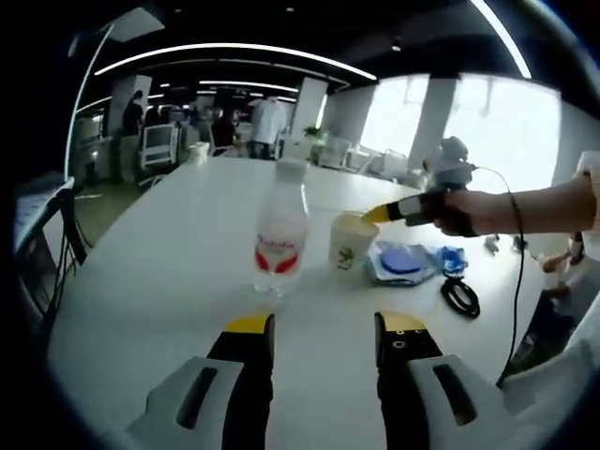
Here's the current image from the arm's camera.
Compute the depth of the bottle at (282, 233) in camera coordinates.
It's roughly 18.3 cm from the lens.
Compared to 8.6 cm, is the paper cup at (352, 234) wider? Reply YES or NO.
NO
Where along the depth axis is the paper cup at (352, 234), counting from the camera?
Approximately 26.4 cm.
